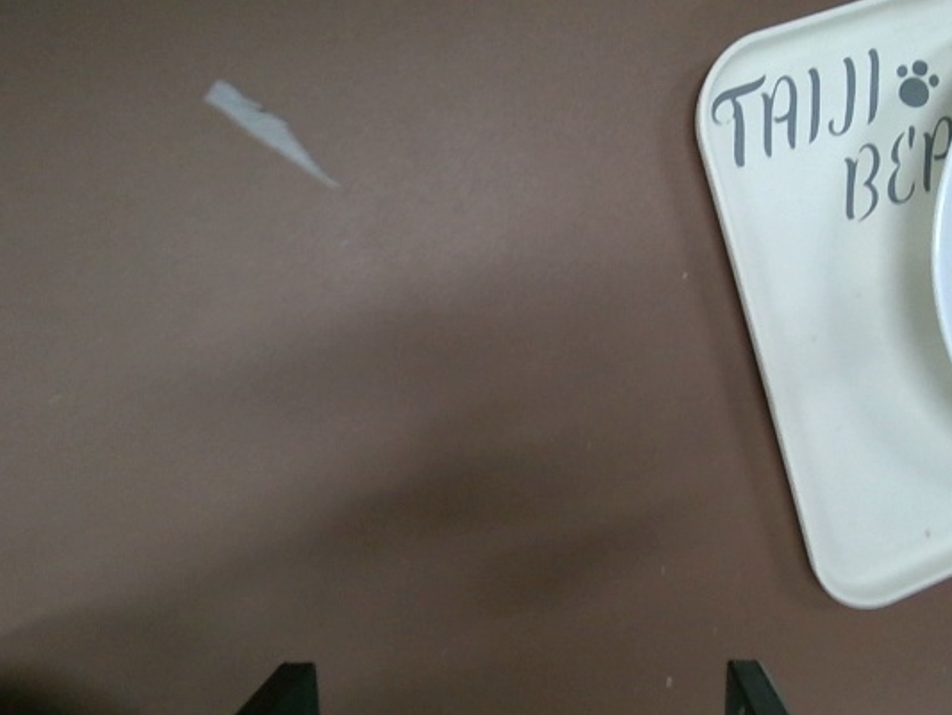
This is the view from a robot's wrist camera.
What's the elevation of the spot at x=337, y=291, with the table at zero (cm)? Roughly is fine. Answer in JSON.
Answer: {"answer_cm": 0}
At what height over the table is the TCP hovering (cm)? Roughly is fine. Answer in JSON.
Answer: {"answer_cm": 14}
